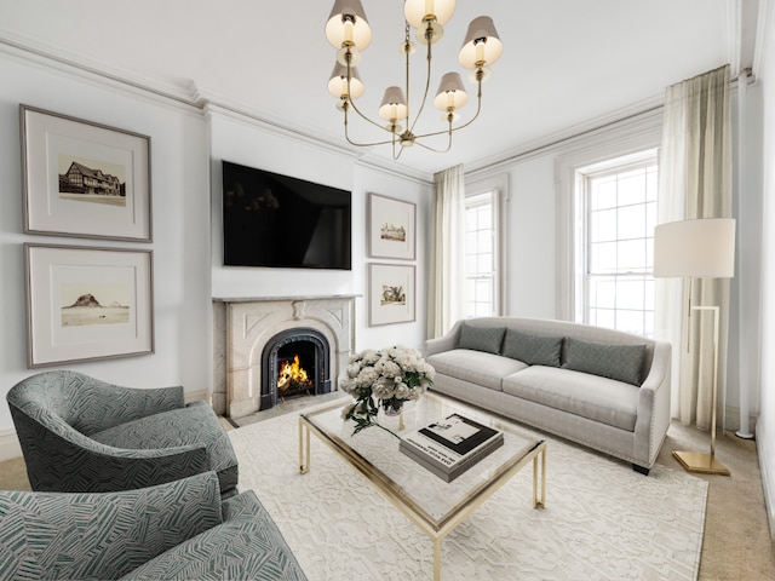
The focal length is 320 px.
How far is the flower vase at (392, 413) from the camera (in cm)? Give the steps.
Endpoints: (398, 399), (398, 430)
Actual span ≈ 18.7 cm
Span in the image = 430 − 399 = 31 px
Depth = focal length × actual span / span in the image = 320 × 18.7 / 31 = 193.0 cm
